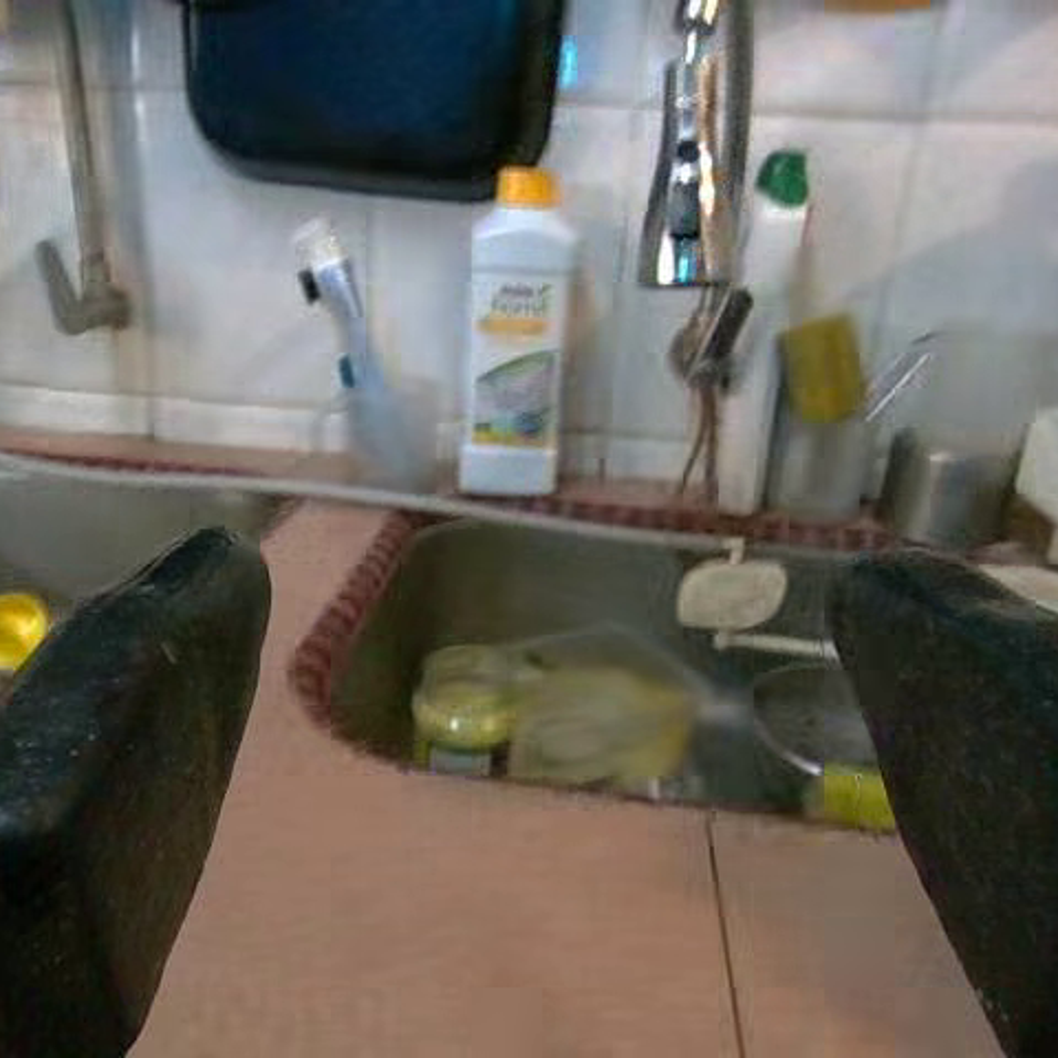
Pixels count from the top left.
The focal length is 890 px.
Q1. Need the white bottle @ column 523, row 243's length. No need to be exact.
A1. 9 inches

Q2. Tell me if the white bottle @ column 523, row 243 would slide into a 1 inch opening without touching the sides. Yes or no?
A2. no

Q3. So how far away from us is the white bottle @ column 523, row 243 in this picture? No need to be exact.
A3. 23 inches

